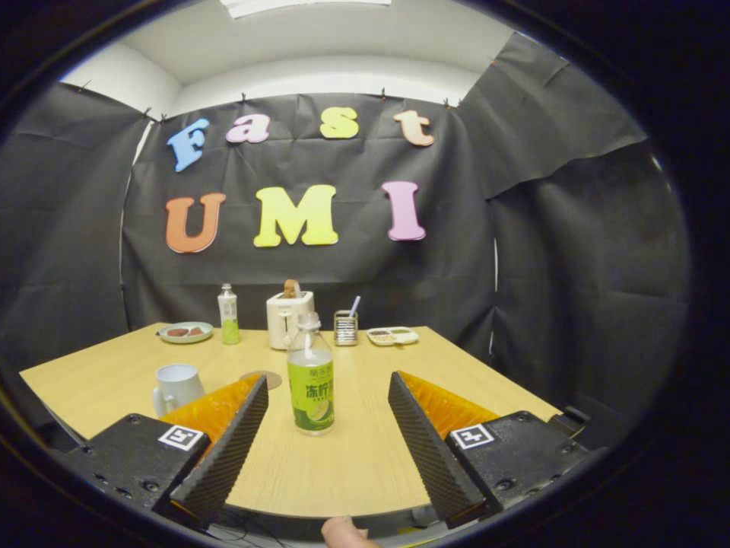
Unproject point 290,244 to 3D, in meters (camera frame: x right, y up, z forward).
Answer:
(-0.288, 0.134, 0.926)

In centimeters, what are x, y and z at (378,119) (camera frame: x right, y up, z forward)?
(10.2, 89.3, 100.4)

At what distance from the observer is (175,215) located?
2.748 feet

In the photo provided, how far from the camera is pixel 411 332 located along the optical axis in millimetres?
779

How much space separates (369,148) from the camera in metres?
0.994

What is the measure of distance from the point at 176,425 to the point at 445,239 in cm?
105.7

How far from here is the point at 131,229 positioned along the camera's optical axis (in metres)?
0.763

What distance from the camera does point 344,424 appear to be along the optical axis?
305 millimetres

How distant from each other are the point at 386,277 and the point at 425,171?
1.874 feet

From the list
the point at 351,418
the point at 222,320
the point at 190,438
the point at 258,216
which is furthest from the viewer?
the point at 258,216

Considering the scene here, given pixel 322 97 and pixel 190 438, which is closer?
pixel 190 438

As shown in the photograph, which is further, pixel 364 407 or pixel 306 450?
pixel 364 407

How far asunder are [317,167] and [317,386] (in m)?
0.987

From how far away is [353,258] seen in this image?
3.121 feet

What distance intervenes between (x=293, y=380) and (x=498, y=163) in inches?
44.99

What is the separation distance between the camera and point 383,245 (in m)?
0.963

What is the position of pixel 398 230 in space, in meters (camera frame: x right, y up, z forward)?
(0.140, 0.198, 0.974)

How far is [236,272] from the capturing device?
883 millimetres

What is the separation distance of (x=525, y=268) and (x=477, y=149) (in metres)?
0.682

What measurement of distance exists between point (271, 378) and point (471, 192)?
3.657ft

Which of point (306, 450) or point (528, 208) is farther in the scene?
point (528, 208)

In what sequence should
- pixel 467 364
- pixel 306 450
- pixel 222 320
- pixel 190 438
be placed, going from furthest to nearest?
pixel 222 320 → pixel 467 364 → pixel 306 450 → pixel 190 438

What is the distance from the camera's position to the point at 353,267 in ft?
3.114
